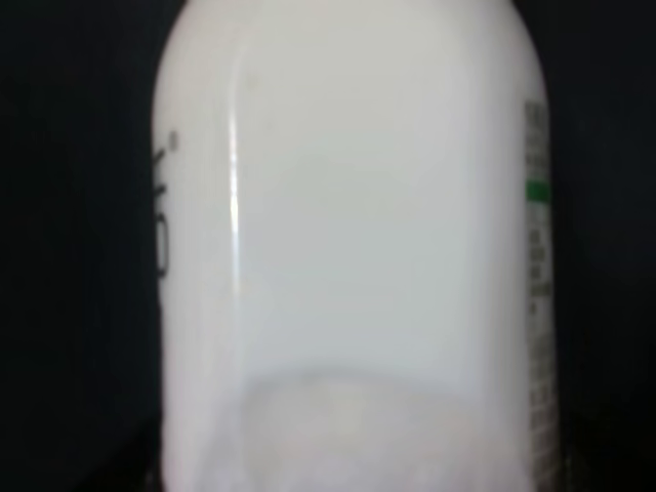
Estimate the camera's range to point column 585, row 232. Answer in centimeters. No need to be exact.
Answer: 15 cm
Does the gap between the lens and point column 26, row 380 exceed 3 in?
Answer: Yes
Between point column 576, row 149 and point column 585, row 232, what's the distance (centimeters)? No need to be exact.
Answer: 2 cm
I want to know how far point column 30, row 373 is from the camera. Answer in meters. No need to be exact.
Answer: 0.15 m
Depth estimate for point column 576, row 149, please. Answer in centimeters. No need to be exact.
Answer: 14 cm
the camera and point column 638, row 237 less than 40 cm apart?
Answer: Yes
